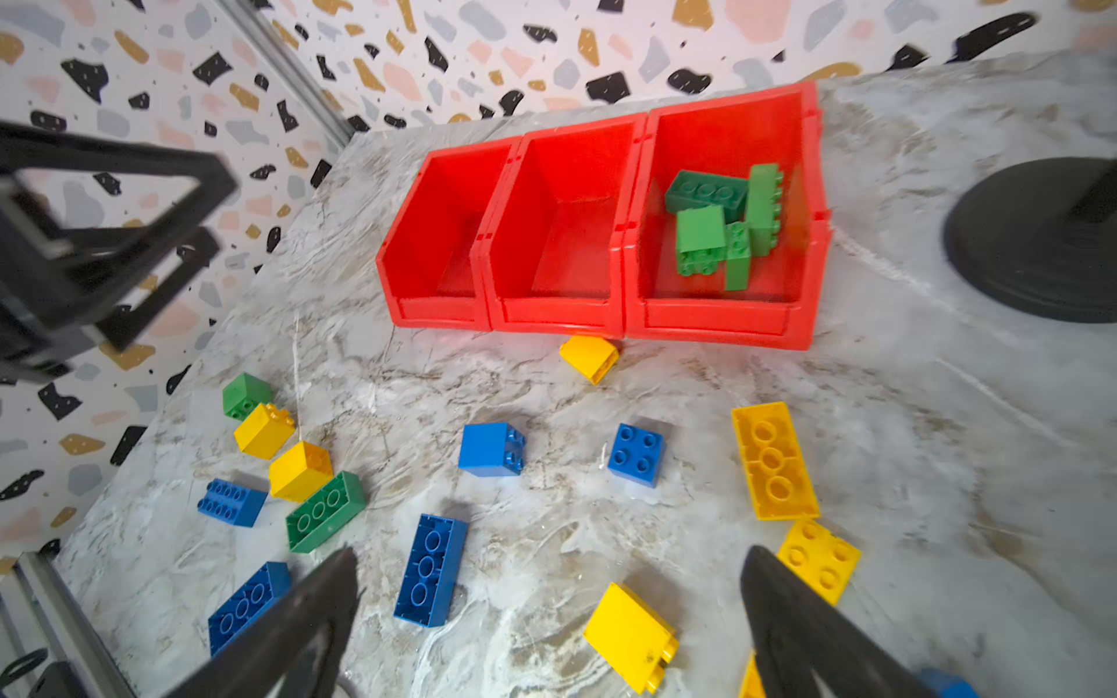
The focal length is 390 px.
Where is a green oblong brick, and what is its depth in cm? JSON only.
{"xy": [326, 510], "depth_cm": 33.7}
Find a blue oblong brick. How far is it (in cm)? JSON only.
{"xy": [431, 570], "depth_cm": 29.0}
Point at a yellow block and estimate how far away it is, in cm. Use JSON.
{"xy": [632, 634], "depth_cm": 21.2}
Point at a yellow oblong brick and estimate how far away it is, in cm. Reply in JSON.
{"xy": [774, 463], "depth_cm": 23.2}
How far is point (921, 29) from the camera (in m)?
0.348
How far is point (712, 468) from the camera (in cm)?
26.4
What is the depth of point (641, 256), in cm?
27.9
